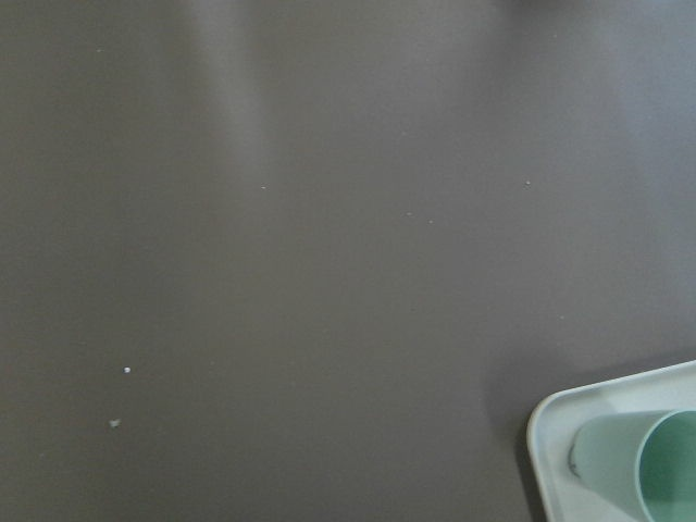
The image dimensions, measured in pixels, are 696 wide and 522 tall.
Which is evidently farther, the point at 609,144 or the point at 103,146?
the point at 609,144

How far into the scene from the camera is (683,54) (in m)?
0.439

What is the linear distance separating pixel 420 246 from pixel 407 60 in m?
0.153

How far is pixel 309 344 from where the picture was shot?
35.2cm

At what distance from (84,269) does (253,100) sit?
0.172 metres

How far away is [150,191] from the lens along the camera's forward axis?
0.360 m

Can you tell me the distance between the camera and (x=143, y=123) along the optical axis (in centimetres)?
36.9

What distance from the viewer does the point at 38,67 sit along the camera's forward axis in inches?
14.50

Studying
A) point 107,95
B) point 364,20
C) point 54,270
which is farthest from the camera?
point 364,20

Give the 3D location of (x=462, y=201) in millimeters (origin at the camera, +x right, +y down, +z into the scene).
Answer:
(87, -48, 387)

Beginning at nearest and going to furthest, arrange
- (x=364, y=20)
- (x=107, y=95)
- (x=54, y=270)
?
(x=54, y=270)
(x=107, y=95)
(x=364, y=20)

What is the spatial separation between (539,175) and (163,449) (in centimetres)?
33.8

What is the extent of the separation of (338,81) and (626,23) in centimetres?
26.3

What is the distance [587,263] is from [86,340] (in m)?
0.365

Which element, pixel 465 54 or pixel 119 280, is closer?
pixel 119 280

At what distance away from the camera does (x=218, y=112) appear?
378 millimetres

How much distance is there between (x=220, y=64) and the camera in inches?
15.18

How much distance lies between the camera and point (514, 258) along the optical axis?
38.3 cm

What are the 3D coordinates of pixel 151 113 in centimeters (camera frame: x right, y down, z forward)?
(-14.5, -11.0, 37.1)

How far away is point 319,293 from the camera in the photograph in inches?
14.17

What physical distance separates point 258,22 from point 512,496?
39.8 cm

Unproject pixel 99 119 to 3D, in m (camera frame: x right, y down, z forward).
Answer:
(-0.180, -0.105, 0.366)
